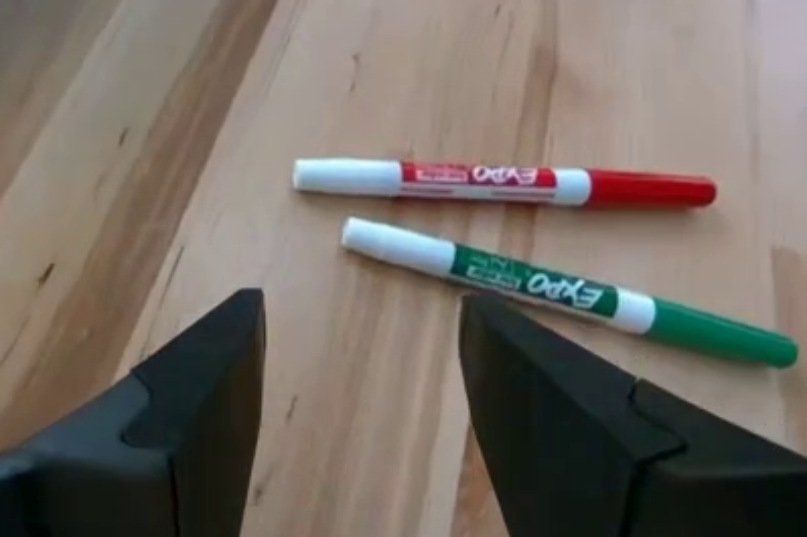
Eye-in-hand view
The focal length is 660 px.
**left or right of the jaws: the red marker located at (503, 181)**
For the red marker located at (503, 181), it's right.

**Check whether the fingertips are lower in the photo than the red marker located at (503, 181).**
Yes.

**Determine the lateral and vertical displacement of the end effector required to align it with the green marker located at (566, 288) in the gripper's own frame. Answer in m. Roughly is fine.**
Move 0.06 m right and 0.03 m down.

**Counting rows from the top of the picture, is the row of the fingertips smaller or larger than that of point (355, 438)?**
The row number is smaller for the fingertips.

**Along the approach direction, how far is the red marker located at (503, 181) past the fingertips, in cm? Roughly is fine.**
9 cm forward.

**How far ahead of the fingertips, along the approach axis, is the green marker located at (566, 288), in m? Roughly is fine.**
That'd be 0.07 m.

